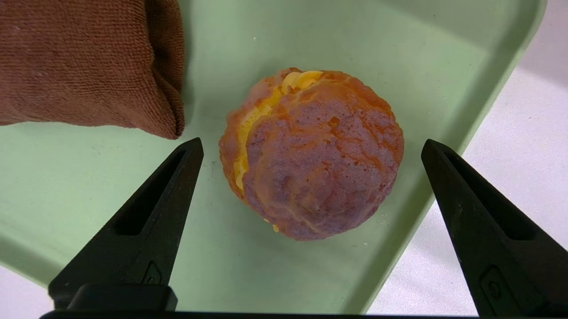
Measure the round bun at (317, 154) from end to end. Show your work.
True size ≈ 6.8 cm
Edges: (249, 94), (377, 207)
Apparent size = √((377 − 249)² + (207 − 94)²) = 171 px
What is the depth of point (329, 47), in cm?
14.7
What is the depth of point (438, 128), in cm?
14.7
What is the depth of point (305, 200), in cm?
9.8
